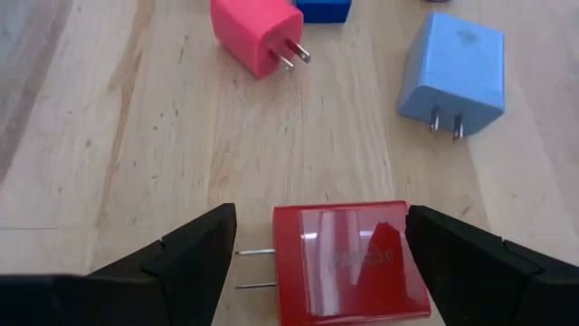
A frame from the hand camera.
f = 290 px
<question>remaining TCP advance to the pink charger at (255, 33)? Reply in plain English.</question>
<answer>The axial distance from the jaws to the pink charger at (255, 33) is 5.9 centimetres.</answer>
<question>Looking at the wrist camera feed, what's the up/down separation between the red charger at (351, 259) and the gripper's pointing line? Reply in plain English.</question>
<answer>For the arm to point straight at the red charger at (351, 259), its up/down shift in the gripper's own frame is 1.8 centimetres down.</answer>
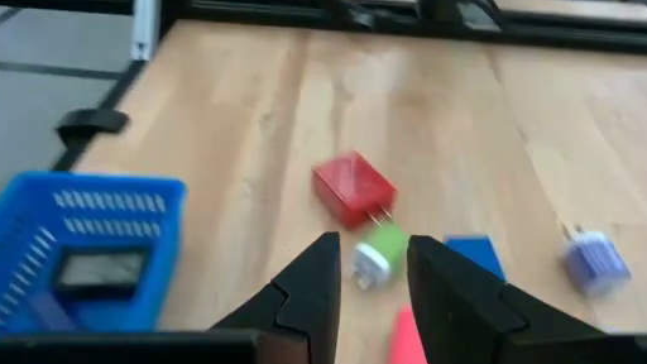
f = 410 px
<question>remaining TCP advance to the green charger at (378, 255)? Reply in plain English.</question>
<answer>The axial distance from the jaws to the green charger at (378, 255) is 14.2 centimetres.</answer>
<question>Looking at the wrist camera feed, what's the up/down separation between the green charger at (378, 255) and the gripper's pointing line? Reply in plain English.</question>
<answer>For the arm to point straight at the green charger at (378, 255), its up/down shift in the gripper's own frame is 9.0 centimetres down.</answer>
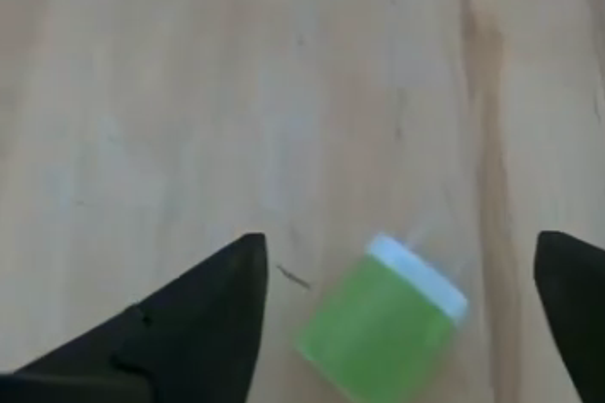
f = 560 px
<question>remaining TCP advance to the white cap at (419, 277)? Reply in plain English.</question>
<answer>The axial distance from the jaws to the white cap at (419, 277) is 1.6 centimetres.</answer>
<question>Looking at the wrist camera feed, what's the up/down separation between the white cap at (419, 277) and the gripper's pointing line? Reply in plain English.</question>
<answer>For the arm to point straight at the white cap at (419, 277), its up/down shift in the gripper's own frame is 1.6 centimetres down.</answer>
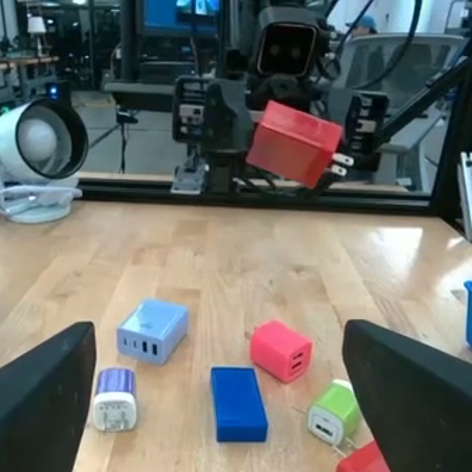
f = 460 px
<question>remaining TCP advance to the red block at (294, 140)? Reply in plain English.</question>
<answer>The axial distance from the jaws to the red block at (294, 140) is 22.5 centimetres.</answer>
<question>Looking at the wrist camera feed, what's the up/down separation between the red block at (294, 140) and the gripper's pointing line? Reply in plain English.</question>
<answer>For the arm to point straight at the red block at (294, 140), its up/down shift in the gripper's own frame is 2.4 centimetres up.</answer>
